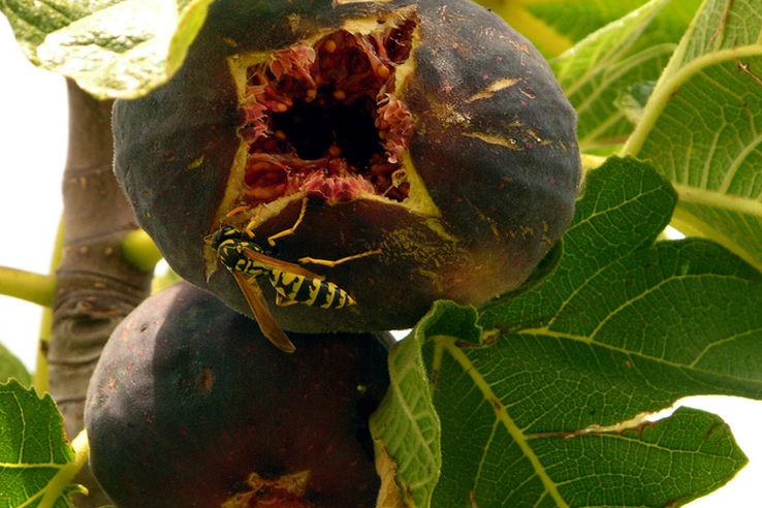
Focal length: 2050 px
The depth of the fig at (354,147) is 0.211 meters.
